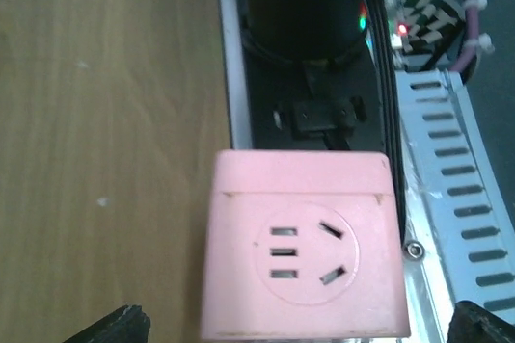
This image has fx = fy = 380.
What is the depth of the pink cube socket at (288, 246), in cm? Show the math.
Physical size ≈ 5.8 cm
Edges: (206, 246), (400, 246)
Size in pixels = 400 - 206 = 194 px
Depth = focal length * physical size / size in pixels = 380 * 5.8 / 194 = 11.4 cm
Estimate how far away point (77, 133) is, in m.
0.19
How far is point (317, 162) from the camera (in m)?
0.12
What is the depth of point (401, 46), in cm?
22.1
